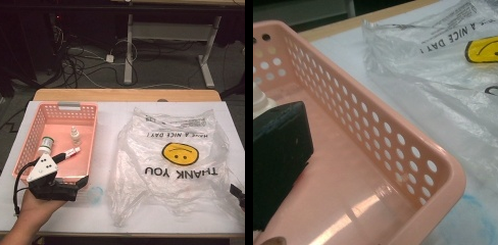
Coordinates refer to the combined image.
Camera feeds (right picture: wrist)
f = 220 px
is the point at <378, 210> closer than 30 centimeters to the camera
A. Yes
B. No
A
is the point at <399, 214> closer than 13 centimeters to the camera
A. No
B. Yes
A
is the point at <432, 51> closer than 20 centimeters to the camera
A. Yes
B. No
B
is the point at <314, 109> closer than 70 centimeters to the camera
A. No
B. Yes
B
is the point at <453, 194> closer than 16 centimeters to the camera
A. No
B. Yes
B
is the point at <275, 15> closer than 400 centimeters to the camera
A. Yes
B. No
A
